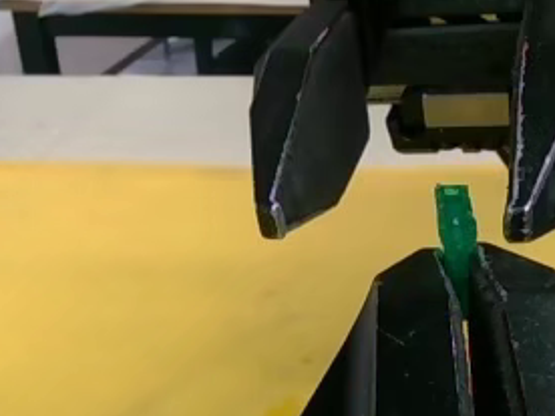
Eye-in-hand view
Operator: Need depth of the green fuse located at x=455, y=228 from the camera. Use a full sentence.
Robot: The depth of the green fuse located at x=455, y=228 is 9.5 centimeters.
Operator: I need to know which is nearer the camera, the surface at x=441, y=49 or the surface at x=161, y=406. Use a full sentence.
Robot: Out of the surface at x=441, y=49 and the surface at x=161, y=406, closest to the camera is the surface at x=441, y=49.
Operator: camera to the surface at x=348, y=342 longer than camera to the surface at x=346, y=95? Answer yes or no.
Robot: no
